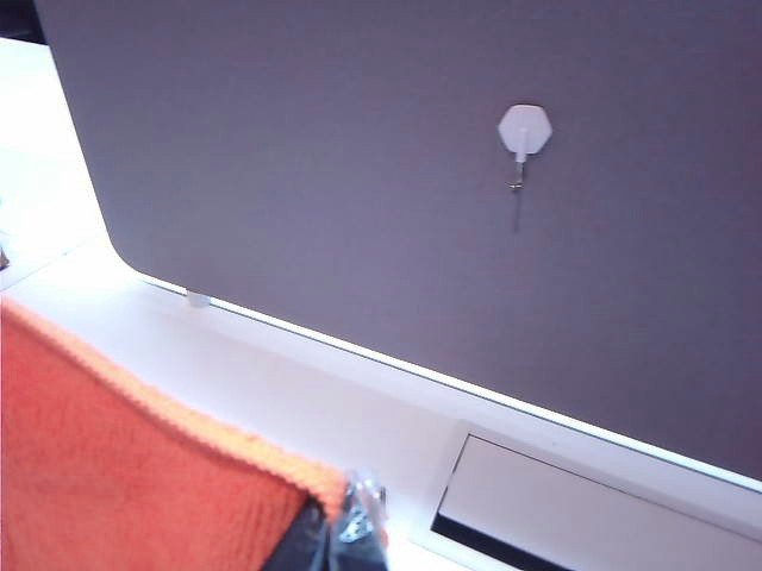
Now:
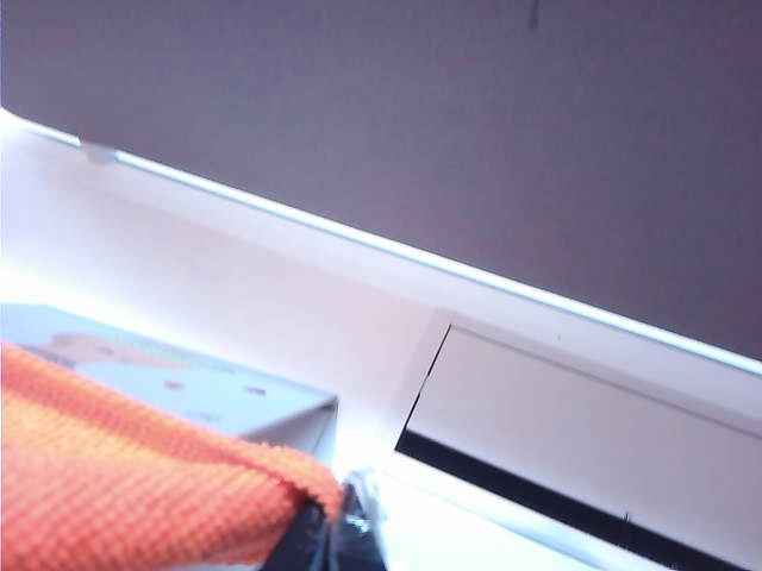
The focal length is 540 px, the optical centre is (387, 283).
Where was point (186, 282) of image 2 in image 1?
[267, 399]
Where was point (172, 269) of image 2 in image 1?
[256, 389]
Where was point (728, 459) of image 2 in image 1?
[688, 541]
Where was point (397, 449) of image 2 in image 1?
[432, 529]
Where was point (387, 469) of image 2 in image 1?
[426, 544]
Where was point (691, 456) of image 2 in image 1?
[659, 538]
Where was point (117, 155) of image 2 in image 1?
[211, 300]
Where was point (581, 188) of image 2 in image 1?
[559, 332]
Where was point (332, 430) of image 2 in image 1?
[382, 513]
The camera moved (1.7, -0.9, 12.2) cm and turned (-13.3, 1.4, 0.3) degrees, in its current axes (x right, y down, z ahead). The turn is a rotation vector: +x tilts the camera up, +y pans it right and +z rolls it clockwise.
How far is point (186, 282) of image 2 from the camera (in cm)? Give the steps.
In image 1: (267, 399)
Lens distortion: small
With the camera's turn undone = (267, 399) rotated by (13.3, -1.4, -0.3) degrees = (256, 273)
Parallax in x = 256 - 186 = 70 px
Pixels from centre = 256 - 387 = -131 px
Depth = (focal length × move right - pixels from centre × move ahead) / parallax = (540 × 1.7 - (-131) × 12.2) / 70 = (918 - (-1598.2)) / 70 = 2516.2 / 70 = 35.9 cm
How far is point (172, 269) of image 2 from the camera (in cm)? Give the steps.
In image 1: (256, 389)
Lens distortion: small
With the camera's turn undone = (256, 389) rotated by (13.3, -1.4, -0.3) degrees = (245, 263)
Parallax in x = 245 - 172 = 73 px
Pixels from centre = 245 - 387 = -142 px
Depth = (focal length × move right - pixels from centre × move ahead) / parallax = (540 × 1.7 - (-142) × 12.2) / 73 = (918 - (-1732.4)) / 73 = 2650.4 / 73 = 36.3 cm
